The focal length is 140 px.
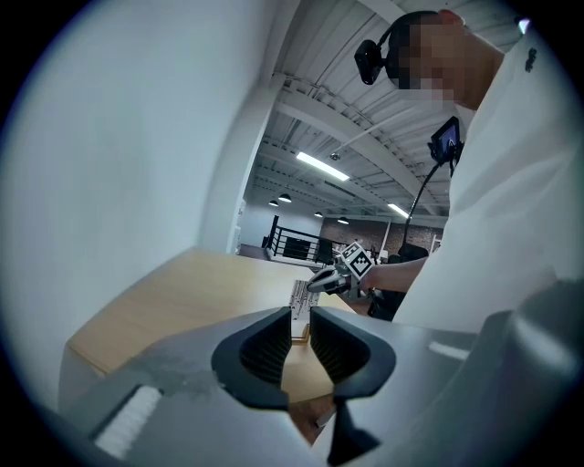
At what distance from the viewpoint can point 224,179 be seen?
3.848 feet

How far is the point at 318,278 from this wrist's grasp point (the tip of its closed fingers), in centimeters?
31.5

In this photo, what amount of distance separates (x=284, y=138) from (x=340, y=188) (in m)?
2.347

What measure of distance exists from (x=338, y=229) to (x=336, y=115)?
11.501 feet

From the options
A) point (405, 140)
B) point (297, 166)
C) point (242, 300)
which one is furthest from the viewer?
point (297, 166)

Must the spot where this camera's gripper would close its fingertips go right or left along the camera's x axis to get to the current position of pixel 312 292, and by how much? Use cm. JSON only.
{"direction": "right", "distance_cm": 4.2}

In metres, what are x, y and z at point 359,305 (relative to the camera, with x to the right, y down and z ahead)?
(1.241, 1.308, 2.360)

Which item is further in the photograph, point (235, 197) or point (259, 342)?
point (235, 197)

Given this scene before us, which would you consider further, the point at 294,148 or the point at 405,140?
the point at 294,148

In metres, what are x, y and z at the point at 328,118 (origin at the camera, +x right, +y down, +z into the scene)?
(0.514, -1.832, 1.699)

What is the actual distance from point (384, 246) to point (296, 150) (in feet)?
12.431

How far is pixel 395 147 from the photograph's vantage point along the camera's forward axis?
202.9cm

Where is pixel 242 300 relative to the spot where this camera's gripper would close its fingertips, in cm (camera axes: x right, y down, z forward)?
(-22.9, 21.1, 41.5)

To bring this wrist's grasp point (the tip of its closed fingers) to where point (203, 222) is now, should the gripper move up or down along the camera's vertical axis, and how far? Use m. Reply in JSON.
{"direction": "up", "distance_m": 0.189}

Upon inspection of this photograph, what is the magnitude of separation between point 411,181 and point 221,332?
3848 mm

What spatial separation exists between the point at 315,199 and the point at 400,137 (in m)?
3.262

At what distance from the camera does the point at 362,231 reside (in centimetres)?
425.7

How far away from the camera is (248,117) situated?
3.723ft

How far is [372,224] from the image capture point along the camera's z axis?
13.548 ft

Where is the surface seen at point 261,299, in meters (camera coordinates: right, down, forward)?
(-0.152, 0.279, 0.577)

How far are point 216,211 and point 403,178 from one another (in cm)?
342.9

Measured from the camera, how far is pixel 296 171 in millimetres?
4159

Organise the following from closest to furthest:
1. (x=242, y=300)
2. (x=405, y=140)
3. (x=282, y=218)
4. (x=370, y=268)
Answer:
(x=370, y=268), (x=242, y=300), (x=405, y=140), (x=282, y=218)

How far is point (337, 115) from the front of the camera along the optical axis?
1.726m

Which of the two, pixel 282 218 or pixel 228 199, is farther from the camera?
pixel 282 218

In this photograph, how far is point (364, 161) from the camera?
276.0 centimetres

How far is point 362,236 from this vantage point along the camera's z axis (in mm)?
4219
